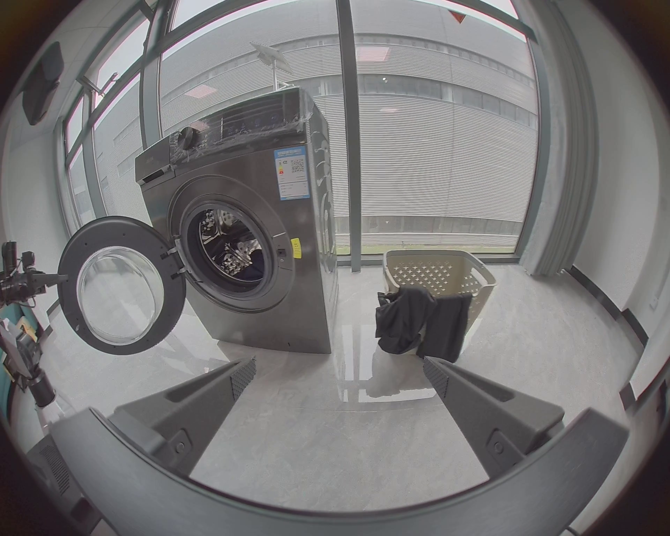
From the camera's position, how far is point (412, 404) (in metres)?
0.486

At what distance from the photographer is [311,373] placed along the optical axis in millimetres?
624

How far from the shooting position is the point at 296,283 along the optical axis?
0.500 meters

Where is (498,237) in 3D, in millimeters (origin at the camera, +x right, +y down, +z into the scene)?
(1333, -243, 1165)

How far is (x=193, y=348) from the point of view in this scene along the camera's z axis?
2.296 feet

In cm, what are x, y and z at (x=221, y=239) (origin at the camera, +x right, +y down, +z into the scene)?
(-50.4, -12.0, 71.2)

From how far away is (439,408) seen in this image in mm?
456

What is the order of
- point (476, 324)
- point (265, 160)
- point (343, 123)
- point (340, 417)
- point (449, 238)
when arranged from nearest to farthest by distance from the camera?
point (265, 160), point (340, 417), point (476, 324), point (343, 123), point (449, 238)

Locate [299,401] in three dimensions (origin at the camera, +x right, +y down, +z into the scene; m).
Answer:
(-0.124, 0.464, 0.531)

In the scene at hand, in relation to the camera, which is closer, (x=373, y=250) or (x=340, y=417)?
(x=340, y=417)

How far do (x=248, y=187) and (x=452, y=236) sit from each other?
1348 mm

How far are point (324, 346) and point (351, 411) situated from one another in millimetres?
253

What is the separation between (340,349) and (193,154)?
813mm

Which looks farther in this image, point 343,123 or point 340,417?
point 343,123

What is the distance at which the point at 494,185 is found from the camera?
0.965 m

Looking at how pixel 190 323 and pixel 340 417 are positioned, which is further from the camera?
pixel 190 323

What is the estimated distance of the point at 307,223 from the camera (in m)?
0.406

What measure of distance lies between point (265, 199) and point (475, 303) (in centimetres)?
68.6

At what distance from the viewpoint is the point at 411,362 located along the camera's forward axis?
2.057 ft

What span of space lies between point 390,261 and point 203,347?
94.9cm

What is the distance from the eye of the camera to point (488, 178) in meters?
0.949

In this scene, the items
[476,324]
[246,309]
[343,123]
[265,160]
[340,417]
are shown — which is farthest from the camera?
[343,123]

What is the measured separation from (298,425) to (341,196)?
113.6cm
